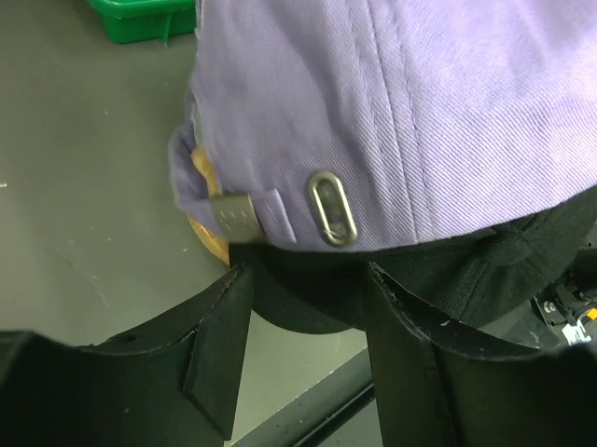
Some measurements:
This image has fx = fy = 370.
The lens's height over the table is 28 cm.
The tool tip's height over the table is 15 cm.
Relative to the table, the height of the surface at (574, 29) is 24 cm.
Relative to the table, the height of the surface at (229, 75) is 18 cm.
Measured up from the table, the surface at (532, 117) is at 23 cm.
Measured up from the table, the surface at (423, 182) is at 22 cm.
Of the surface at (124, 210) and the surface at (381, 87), the surface at (124, 210) is lower.
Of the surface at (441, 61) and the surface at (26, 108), the surface at (26, 108) is lower.
